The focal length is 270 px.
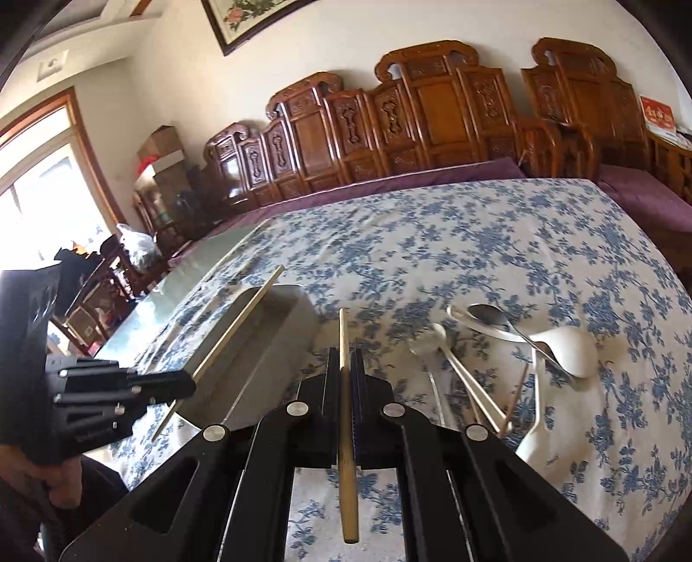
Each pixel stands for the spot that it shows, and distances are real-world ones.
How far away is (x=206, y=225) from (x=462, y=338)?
1.978 meters

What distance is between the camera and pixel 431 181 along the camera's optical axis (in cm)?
95.3

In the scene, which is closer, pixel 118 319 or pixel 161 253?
pixel 118 319

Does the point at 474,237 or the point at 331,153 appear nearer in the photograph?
the point at 474,237

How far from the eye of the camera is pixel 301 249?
1.809 ft

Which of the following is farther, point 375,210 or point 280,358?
point 375,210

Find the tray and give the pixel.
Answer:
(277, 328)

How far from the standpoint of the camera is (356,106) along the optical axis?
3.658 ft

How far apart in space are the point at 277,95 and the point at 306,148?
40.5cm

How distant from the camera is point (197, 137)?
1606 mm

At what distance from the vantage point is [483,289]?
0.288 m

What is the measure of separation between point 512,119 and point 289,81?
3.955 ft

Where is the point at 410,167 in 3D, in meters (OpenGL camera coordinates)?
(0.318, 0.599, -1.164)

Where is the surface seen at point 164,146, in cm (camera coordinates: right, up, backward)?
(-145.6, 117.9, -155.9)

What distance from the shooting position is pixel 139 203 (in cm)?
154.2

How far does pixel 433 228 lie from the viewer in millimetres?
438

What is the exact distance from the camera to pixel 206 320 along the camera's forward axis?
18.03 inches

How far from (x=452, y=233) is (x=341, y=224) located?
263mm
